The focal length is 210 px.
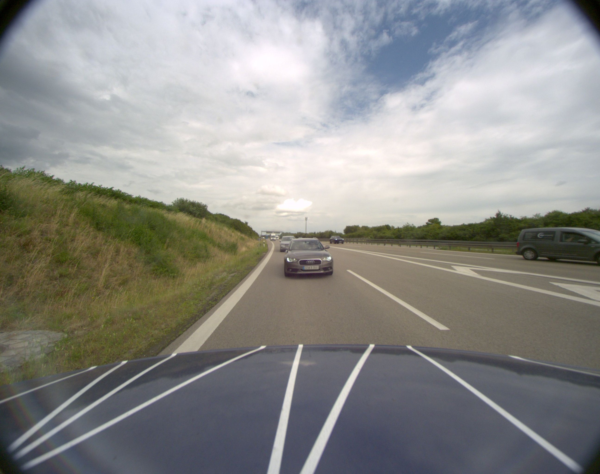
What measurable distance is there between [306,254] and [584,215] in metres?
41.0

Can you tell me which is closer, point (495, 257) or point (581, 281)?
point (581, 281)

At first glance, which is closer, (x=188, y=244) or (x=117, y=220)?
(x=117, y=220)

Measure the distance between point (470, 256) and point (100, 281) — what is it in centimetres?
2059

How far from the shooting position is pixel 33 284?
210 inches

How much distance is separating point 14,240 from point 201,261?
7971 mm

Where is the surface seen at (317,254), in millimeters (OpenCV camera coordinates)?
(570, 544, 7633)

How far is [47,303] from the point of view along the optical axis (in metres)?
5.21

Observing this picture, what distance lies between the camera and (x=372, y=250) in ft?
73.9

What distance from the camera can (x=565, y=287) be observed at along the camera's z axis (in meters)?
6.15

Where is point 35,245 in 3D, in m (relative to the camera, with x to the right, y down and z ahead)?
(-8.24, 0.20, 6.54)

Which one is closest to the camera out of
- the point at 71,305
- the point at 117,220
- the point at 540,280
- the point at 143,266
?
the point at 71,305

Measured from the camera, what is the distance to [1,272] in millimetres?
5154

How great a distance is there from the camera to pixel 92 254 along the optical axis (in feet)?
26.1

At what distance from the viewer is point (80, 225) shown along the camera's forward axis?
9108 millimetres

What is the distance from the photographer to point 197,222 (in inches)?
1026

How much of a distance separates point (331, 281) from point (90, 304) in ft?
22.8

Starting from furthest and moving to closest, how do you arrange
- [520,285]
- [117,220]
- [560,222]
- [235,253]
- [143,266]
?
[560,222] → [235,253] → [117,220] → [143,266] → [520,285]

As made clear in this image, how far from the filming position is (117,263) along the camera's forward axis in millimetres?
8391

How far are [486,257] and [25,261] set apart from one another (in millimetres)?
21913

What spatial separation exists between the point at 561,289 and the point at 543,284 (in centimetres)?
60

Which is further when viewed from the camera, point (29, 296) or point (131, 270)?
point (131, 270)

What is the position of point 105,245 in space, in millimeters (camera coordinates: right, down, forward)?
(-8292, 266, 8923)
